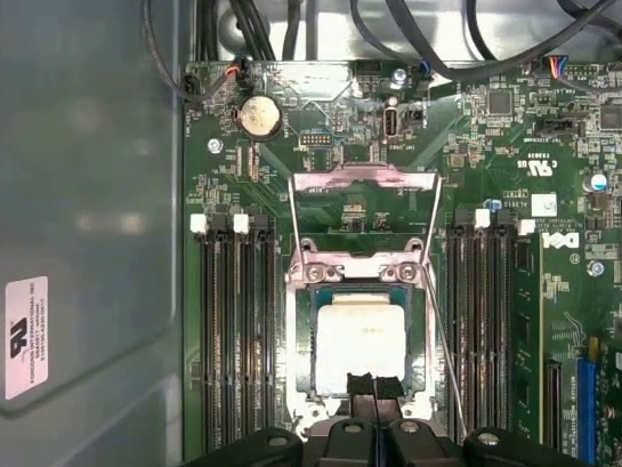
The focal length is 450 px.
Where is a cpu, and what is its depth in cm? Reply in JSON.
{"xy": [355, 337], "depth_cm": 22.4}
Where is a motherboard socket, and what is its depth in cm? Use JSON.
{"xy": [355, 274], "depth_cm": 22.7}
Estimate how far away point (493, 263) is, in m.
0.23
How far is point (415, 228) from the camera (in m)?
0.23
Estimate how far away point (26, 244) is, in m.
0.12
